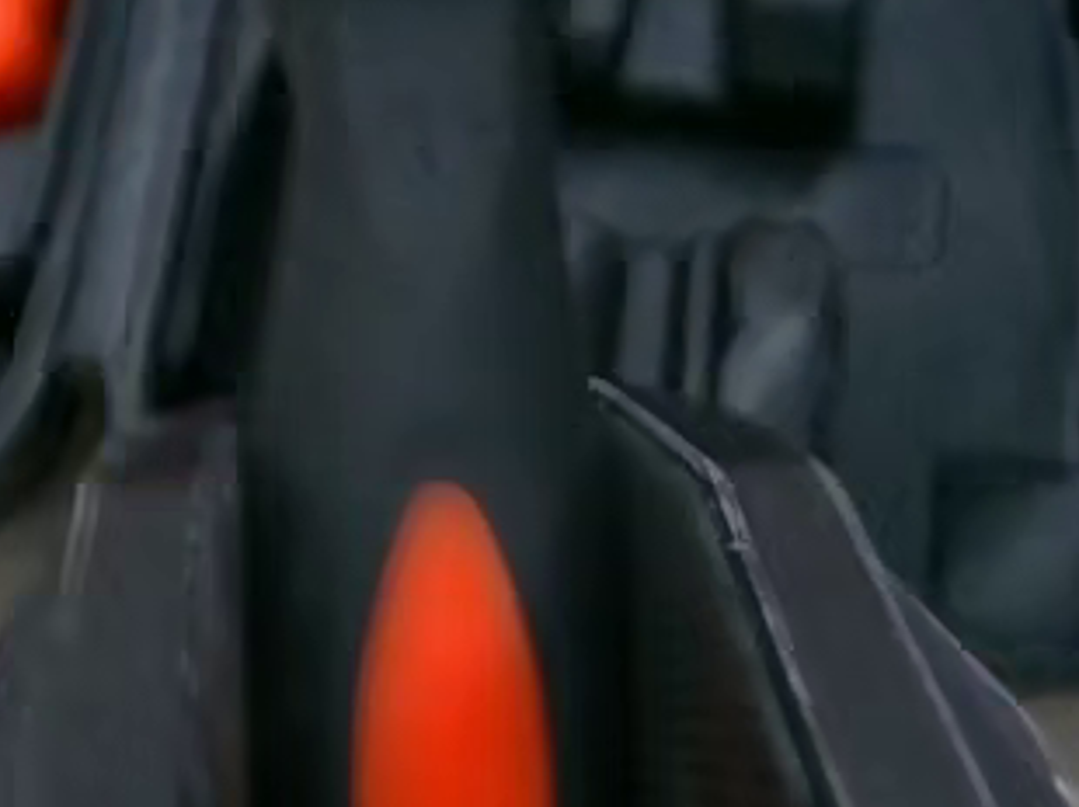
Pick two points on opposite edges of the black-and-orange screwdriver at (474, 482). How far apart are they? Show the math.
Real size ~ 2.1 cm
Opposite edges: (246, 489), (604, 479)
Apparent size = sqrt((604 - 246)**2 + (489 - 479)**2) = 358 px
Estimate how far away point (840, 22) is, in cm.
19.5
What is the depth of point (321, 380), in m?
0.08
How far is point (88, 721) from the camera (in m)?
0.06
